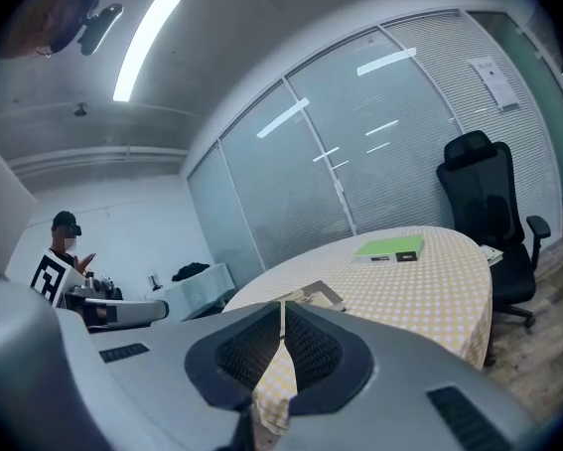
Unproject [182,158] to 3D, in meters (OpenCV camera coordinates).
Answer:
(-1.749, -1.192, 2.258)

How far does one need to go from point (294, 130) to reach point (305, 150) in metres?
0.23

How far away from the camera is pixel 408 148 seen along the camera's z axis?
819 mm

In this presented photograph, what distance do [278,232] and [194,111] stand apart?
94.35 inches

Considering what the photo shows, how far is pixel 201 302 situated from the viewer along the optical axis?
171.7cm

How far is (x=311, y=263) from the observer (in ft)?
2.51

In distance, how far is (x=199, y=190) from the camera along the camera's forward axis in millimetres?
2209

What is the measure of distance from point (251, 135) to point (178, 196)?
68.06 inches

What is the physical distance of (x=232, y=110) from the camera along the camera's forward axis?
1.56 meters

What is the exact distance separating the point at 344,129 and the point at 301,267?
3.592ft

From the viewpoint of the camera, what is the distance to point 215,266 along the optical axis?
6.735 ft

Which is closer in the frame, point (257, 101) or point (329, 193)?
point (329, 193)

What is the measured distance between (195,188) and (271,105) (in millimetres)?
1746

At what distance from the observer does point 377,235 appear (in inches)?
29.99

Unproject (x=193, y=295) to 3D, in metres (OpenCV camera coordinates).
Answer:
(-1.141, 0.898, 1.668)

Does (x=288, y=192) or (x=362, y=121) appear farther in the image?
(x=288, y=192)

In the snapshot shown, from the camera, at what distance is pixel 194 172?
221.6 centimetres

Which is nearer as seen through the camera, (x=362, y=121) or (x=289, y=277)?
(x=289, y=277)

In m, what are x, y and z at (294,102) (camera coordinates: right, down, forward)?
(0.119, -1.146, 1.182)

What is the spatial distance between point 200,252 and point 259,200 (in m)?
1.51

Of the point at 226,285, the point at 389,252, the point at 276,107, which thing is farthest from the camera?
the point at 226,285

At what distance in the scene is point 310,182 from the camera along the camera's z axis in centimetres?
127.2

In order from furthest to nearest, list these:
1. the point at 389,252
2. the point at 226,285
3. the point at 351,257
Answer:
1. the point at 226,285
2. the point at 351,257
3. the point at 389,252
